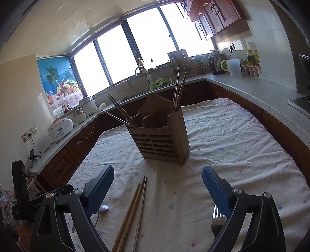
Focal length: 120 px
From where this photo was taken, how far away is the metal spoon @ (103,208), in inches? 9.5 in
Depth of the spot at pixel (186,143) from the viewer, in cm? 31.4 cm
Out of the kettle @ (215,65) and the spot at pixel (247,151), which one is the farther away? the kettle @ (215,65)
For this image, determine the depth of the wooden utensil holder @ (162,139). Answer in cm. 28.7 cm
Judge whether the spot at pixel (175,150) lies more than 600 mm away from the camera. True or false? false
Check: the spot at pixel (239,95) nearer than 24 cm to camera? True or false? false
